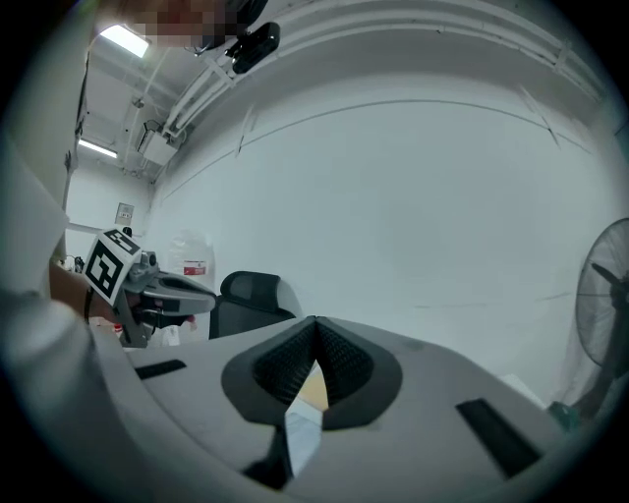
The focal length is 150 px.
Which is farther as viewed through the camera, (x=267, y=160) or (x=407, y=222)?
(x=267, y=160)

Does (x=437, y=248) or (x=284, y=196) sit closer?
(x=437, y=248)

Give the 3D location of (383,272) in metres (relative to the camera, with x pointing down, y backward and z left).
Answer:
(0.100, -0.562, -0.268)

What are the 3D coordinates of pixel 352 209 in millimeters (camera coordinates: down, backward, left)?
(-172, -643, -158)

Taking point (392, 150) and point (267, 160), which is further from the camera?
point (267, 160)

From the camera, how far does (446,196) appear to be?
19.21 inches

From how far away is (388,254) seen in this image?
0.56 metres

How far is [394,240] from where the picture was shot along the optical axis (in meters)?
0.56

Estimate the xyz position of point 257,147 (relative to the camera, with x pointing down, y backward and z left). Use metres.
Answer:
(-0.769, -0.964, 0.461)

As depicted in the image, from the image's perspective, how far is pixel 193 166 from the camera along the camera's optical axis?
149.6 cm

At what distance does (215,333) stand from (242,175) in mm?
1069

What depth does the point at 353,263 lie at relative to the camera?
2.016 ft

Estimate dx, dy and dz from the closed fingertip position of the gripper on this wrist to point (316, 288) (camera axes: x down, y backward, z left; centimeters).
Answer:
(13.2, -55.6, -0.6)

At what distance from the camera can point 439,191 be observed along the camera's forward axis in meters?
0.50

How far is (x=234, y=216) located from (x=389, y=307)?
3.484 ft

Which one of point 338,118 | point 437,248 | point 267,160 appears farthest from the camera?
point 267,160

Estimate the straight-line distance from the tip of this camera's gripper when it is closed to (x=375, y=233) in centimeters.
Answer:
56.0

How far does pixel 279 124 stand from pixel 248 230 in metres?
0.84

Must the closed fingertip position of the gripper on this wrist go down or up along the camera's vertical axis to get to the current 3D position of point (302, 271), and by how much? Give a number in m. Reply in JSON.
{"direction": "down", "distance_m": 0.061}

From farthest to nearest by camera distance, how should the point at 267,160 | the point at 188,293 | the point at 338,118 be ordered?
1. the point at 267,160
2. the point at 338,118
3. the point at 188,293

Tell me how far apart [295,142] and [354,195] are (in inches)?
21.80

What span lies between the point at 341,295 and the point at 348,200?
16.68 inches

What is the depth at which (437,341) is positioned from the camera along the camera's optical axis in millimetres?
431

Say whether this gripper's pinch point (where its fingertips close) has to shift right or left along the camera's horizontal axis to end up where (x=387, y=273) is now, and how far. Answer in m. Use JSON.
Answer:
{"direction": "right", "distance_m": 0.290}

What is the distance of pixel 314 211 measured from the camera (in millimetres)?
711

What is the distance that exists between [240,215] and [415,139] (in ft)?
3.66

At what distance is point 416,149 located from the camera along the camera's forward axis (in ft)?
1.81
